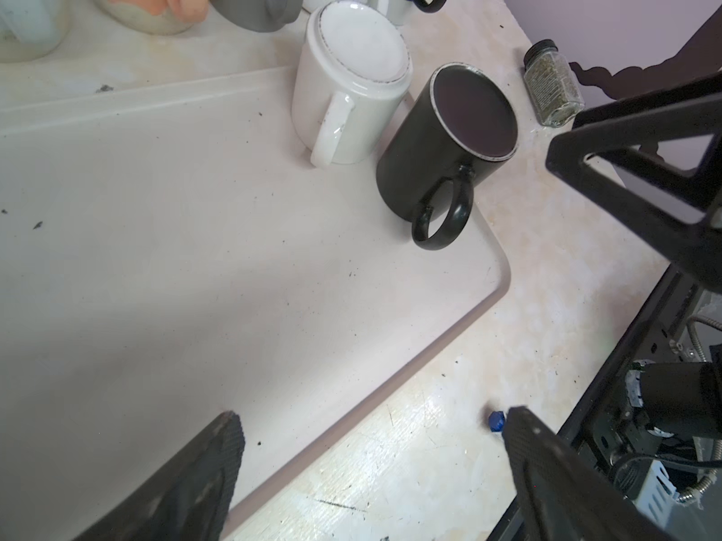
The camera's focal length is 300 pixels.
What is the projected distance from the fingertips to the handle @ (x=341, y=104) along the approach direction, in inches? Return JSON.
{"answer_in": 6.5}
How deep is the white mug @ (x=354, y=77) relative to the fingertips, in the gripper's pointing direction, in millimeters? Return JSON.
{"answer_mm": 169}
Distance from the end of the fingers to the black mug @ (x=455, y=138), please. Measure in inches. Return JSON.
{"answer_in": 6.8}
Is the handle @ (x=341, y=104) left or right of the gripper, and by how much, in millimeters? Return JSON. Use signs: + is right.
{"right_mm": -18}
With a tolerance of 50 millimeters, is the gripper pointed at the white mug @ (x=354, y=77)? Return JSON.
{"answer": false}
